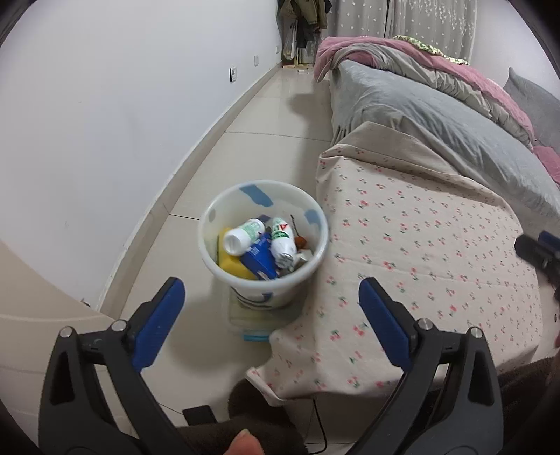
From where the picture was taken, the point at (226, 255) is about 0.301m away.
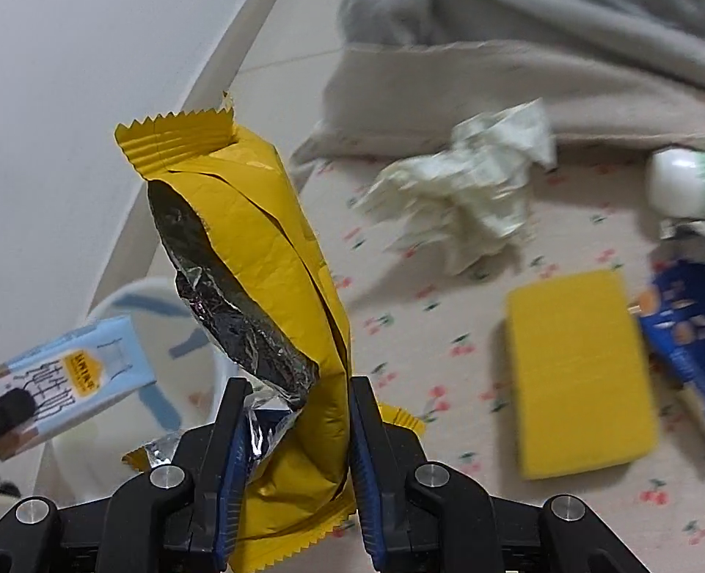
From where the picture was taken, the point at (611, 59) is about 0.187m away.
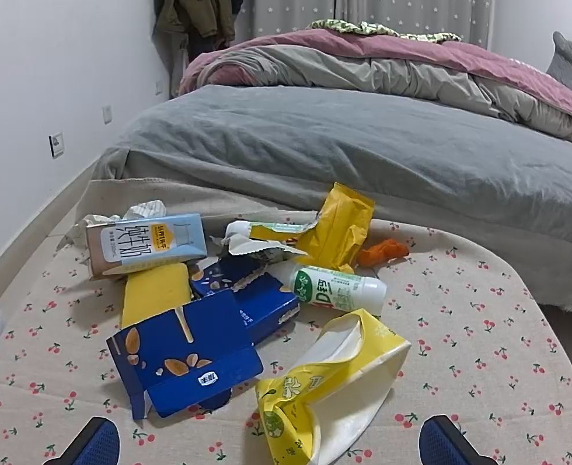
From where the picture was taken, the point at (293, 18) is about 2.381m away.
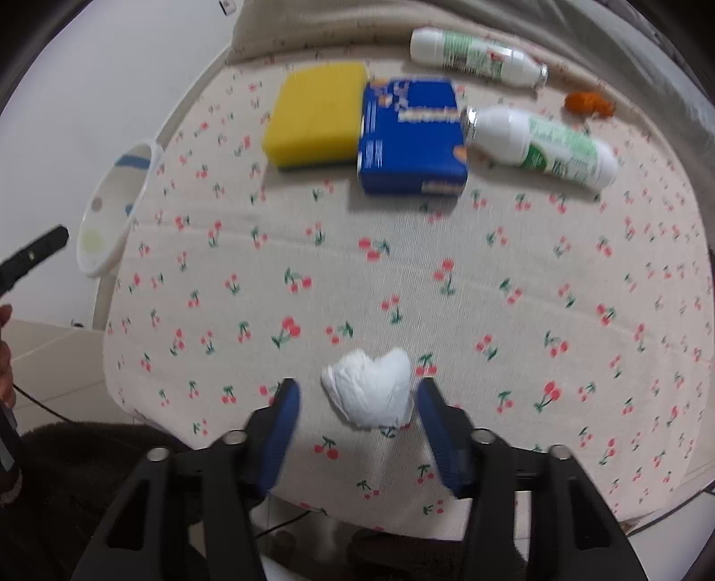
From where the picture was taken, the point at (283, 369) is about 0.144m away.
